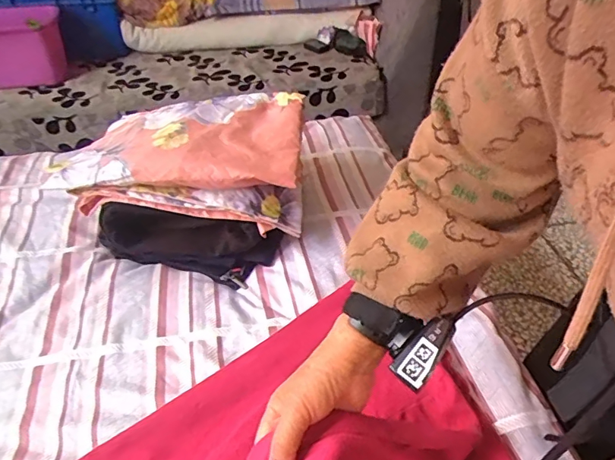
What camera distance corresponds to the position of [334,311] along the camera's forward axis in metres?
0.646

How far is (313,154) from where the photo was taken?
966 millimetres

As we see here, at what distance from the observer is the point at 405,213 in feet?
1.293

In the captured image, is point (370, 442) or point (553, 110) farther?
point (370, 442)

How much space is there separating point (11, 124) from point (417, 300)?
4.772 ft

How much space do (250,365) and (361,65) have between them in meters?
1.310

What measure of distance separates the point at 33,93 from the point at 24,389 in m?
1.208

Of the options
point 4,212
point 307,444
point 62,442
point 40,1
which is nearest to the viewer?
point 307,444

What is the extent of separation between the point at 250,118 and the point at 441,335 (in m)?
0.482

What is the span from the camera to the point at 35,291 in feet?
2.298

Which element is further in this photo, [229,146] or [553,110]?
[229,146]

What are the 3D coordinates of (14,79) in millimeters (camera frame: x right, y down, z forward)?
(-953, -491, 1555)

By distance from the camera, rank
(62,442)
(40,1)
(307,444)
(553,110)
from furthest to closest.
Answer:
(40,1), (62,442), (307,444), (553,110)

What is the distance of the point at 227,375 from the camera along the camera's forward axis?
1.904ft

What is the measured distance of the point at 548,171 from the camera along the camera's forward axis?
0.351 m

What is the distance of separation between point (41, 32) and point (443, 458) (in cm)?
153.9

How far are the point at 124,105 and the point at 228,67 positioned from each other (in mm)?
380

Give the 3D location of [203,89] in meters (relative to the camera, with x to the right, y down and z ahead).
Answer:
(-0.341, -0.461, 1.564)

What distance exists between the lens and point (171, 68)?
1665mm

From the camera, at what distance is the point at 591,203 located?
26.6 cm

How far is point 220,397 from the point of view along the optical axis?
559mm

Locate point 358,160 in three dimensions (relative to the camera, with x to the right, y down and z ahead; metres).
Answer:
(0.104, -0.141, 0.962)

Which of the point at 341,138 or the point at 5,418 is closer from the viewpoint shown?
the point at 5,418
